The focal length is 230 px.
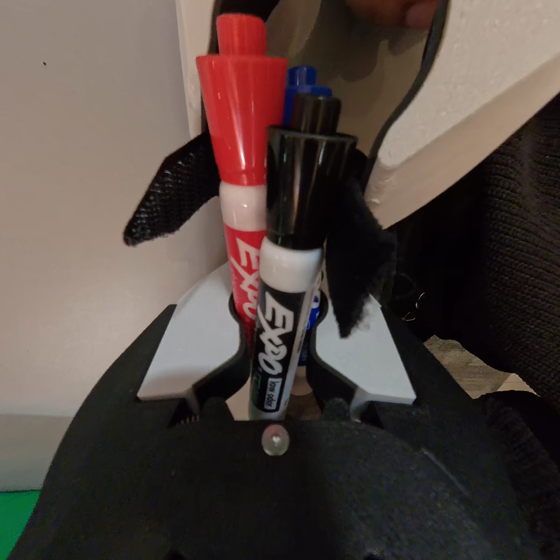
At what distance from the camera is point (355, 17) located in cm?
11.2

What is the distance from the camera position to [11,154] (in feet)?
0.342

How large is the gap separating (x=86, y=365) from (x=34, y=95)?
0.150m

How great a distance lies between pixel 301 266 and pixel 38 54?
0.138 m

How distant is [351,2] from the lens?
0.092 m

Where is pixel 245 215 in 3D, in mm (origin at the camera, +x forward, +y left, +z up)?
(61, 9, 17)

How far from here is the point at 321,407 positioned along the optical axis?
0.698ft

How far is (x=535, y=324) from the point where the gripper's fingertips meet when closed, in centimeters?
18.6

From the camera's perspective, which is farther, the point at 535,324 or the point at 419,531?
the point at 535,324

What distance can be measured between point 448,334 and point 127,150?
1.131 ft

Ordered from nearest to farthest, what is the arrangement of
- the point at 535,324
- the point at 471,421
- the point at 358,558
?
the point at 358,558, the point at 471,421, the point at 535,324

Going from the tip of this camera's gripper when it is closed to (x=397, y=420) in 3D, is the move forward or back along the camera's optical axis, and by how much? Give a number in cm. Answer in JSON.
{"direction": "back", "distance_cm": 8.7}

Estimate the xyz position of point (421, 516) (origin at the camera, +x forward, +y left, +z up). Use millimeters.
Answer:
(40, -24, -41)

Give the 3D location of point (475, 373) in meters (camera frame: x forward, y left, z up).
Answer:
(1.576, -1.310, -0.627)

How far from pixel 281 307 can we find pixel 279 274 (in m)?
0.011

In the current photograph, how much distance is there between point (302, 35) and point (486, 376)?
85.54 inches

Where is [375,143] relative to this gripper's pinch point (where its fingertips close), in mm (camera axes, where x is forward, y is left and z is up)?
(-97, -21, 19)

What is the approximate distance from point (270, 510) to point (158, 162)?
14.0 centimetres

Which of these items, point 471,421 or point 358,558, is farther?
point 471,421

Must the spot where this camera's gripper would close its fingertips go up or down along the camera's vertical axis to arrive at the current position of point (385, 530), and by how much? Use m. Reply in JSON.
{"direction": "down", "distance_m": 0.050}

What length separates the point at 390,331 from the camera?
3.23 inches

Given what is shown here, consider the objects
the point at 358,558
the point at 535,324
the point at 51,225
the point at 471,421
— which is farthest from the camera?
the point at 535,324

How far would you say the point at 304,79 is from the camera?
0.215 ft

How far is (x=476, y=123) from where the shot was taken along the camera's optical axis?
4.0cm

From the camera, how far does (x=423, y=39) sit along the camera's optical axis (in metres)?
0.123

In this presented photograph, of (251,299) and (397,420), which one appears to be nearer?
(397,420)

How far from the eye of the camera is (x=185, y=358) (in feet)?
0.237
